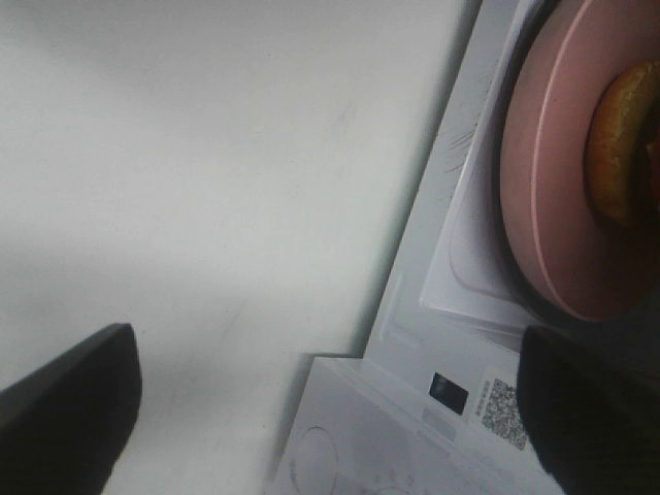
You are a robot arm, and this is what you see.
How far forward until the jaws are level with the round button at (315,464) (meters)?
0.107 metres.
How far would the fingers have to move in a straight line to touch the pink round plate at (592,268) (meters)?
0.276 metres.
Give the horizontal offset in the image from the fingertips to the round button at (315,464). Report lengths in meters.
Left: 0.006 metres.
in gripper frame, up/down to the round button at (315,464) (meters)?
Down: 0.140 metres.
